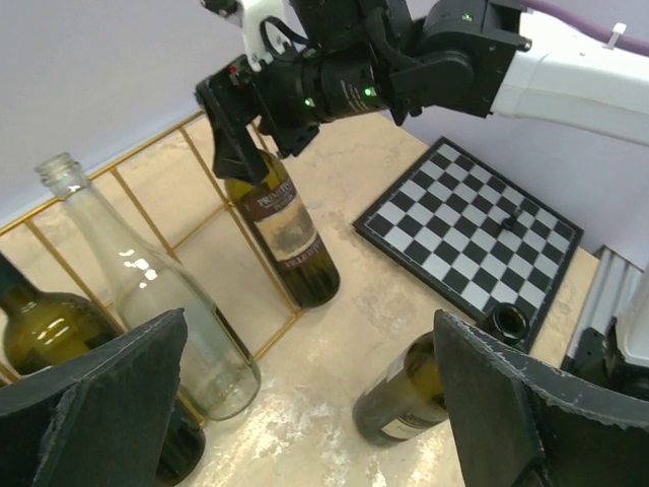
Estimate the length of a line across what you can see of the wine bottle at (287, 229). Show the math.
Actual size ≈ 6.8 cm
Opposite edges: (260, 246), (310, 216)
Size in pixels = √((310 - 260)² + (246 - 216)²) = 58 px
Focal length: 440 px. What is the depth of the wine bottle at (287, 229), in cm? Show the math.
Depth = focal length × actual size / size in pixels = 440 × 6.8 / 58 = 51.6 cm
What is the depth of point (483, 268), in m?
0.682
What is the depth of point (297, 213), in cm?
50.6
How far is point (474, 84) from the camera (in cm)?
29.6
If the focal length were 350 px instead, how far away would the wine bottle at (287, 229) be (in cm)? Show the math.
Depth = focal length × actual size / size in pixels = 350 × 6.8 / 58 = 41.0 cm
